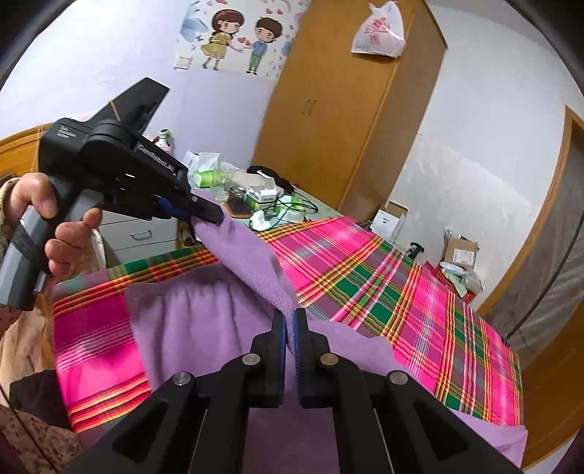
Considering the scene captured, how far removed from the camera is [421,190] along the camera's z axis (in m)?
1.22

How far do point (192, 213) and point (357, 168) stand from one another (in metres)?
0.96

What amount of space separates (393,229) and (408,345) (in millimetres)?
1136

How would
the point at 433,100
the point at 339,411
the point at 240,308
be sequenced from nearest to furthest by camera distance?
the point at 339,411 → the point at 240,308 → the point at 433,100

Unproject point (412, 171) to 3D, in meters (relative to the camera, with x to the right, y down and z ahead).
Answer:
(0.806, -0.549, 1.236)

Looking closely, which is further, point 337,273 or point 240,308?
point 337,273

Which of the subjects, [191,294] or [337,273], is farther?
[337,273]

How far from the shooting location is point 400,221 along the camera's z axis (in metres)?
1.30

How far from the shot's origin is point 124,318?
201 millimetres

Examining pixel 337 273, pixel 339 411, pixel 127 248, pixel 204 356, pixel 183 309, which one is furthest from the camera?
pixel 127 248

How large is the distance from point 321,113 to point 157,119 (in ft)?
2.99

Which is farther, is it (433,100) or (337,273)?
(433,100)

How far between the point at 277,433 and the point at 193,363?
101 millimetres

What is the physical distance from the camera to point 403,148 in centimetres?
112.8

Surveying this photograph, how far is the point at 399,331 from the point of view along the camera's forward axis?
324mm

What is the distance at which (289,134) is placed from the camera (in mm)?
1198

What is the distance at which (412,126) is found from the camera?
3.430ft

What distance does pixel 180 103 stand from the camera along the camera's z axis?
0.95m

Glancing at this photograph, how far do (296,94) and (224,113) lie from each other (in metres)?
0.46

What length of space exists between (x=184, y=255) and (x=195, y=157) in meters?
0.97

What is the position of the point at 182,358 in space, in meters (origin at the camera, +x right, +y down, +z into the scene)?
(-0.102, 0.098, 0.179)

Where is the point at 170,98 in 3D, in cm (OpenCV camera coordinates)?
(-66.6, -87.6, 88.6)

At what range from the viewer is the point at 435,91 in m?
0.94
